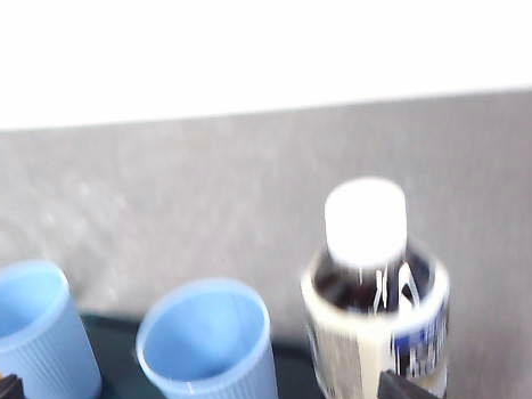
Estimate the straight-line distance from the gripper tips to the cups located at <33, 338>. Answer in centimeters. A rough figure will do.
26
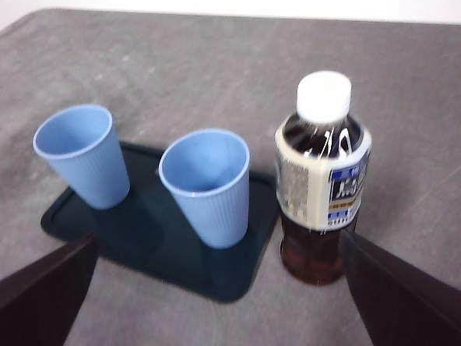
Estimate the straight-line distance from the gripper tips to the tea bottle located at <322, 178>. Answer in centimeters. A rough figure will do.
12
